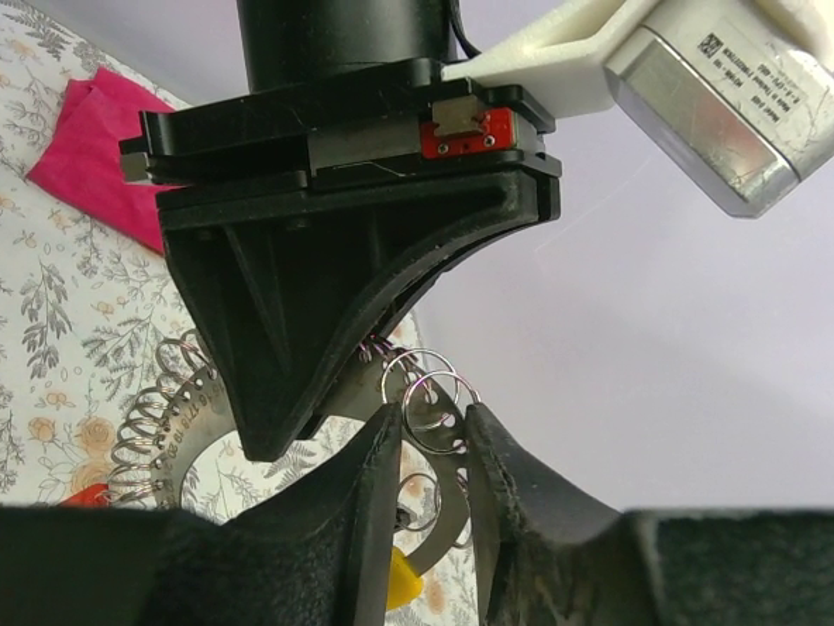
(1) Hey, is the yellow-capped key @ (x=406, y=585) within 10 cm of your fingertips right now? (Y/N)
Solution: Y
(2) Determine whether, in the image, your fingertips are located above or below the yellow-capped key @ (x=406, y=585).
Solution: above
